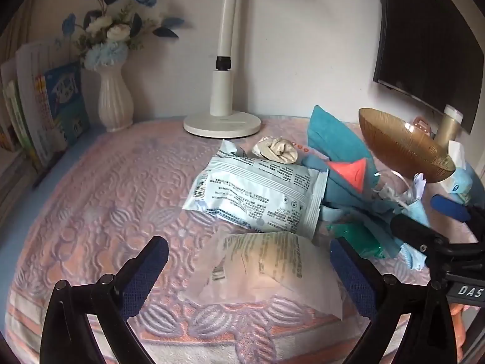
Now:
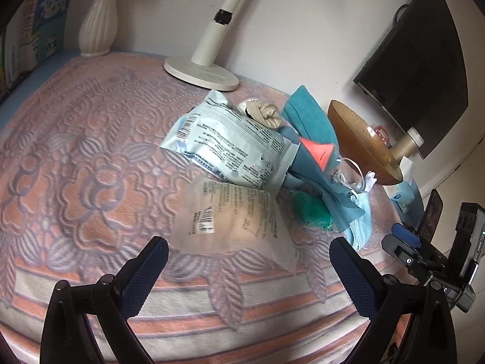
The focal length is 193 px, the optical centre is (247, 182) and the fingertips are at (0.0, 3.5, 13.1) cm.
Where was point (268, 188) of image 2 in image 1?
[300, 229]
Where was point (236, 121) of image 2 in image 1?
[247, 168]
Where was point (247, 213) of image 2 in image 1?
[259, 256]
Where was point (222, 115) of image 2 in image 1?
[232, 165]
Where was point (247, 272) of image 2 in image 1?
[282, 325]
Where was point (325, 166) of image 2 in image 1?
[362, 185]
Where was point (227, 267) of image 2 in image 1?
[258, 321]
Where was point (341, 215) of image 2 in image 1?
[390, 238]
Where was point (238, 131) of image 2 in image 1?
[252, 177]
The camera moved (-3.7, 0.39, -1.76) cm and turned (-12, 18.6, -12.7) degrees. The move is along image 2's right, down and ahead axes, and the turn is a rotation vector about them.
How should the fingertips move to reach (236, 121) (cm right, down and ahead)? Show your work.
Match in image 1: (247, 168)
Lens distortion: small
With the camera's turn undone = (247, 168) rotated by (12, -18.6, 12.7) degrees = (189, 117)
Disparity in x = 189 - 236 = -47 px
Pixels from centre = 189 - 247 = -58 px
Depth = (focal length * move right - pixels from centre * move ahead) / disparity = (193 * (-3.7) - (-58) * (-1.76)) / (-47) = (-714.1 - 102.08) / (-47) = -816.18 / (-47) = 17.4 cm
Right of the camera: about -1.1 cm
Down from the camera: about -5.7 cm
From the fingertips = (right, down, depth) - fingertips = (-1.1, -5.7, 17.4) - (0.0, 3.5, 13.1) = (-1.1, -9.2, 4.3) cm
If I closed now, would that point be between the fingertips? no
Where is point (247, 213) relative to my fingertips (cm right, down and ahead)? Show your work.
Match in image 1: (259, 256)
Lens distortion: small
With the camera's turn undone = (259, 256) rotated by (12, -18.6, 12.7) degrees = (184, 209)
Disparity in x = 184 - 247 = -63 px
Pixels from centre = 184 - 247 = -63 px
Depth = (focal length * move right - pixels from centre * move ahead) / disparity = (193 * (-3.7) - (-63) * (-1.76)) / (-63) = (-714.1 - 110.88) / (-63) = -824.98 / (-63) = 13.1 cm
Right of the camera = (x - centre x) * depth / focal length = (247 - 247) * 13.1 / 193 = 0.0 cm
Down from the camera = (y - centre y) * depth / focal length = (213 - 182) * 13.1 / 193 = 2.1 cm
From the fingertips = (right, down, depth) - fingertips = (0.0, 2.1, 13.1) - (0.0, 3.5, 13.1) = (0.0, -1.4, 0.0) cm
If I closed now, would that point be between the fingertips? maybe
